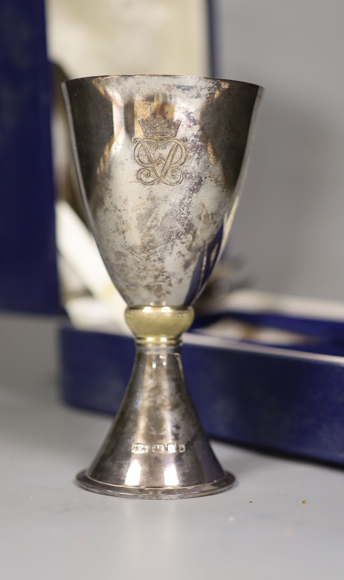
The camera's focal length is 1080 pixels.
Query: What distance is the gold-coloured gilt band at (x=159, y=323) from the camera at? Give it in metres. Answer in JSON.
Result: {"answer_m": 0.355}
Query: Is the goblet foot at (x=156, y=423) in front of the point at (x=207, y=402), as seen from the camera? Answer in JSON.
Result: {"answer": true}
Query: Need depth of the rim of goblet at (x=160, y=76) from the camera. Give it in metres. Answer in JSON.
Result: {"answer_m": 0.330}
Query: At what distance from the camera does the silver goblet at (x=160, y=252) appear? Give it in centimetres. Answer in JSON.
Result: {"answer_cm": 34.6}
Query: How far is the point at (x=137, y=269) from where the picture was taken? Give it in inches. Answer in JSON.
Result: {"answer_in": 13.8}
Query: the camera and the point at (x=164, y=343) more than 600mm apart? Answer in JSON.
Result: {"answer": false}
